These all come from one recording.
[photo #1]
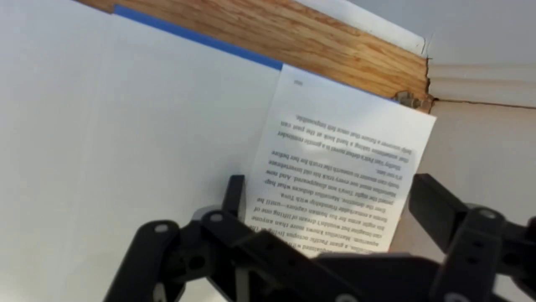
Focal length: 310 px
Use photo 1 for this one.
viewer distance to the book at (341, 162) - 169 millimetres
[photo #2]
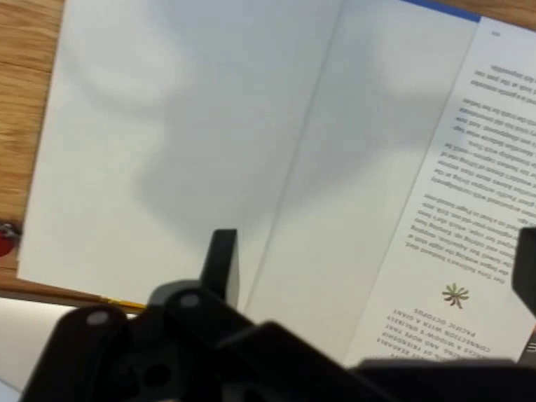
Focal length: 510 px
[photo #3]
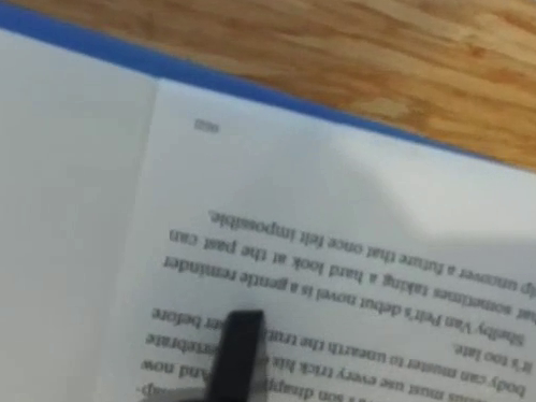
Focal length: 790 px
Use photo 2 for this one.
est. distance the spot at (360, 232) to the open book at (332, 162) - 51 millimetres
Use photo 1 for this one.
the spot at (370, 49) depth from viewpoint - 244 millimetres
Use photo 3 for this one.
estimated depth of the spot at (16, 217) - 152 millimetres
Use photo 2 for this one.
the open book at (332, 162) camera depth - 335 millimetres
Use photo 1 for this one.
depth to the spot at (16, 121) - 138 millimetres
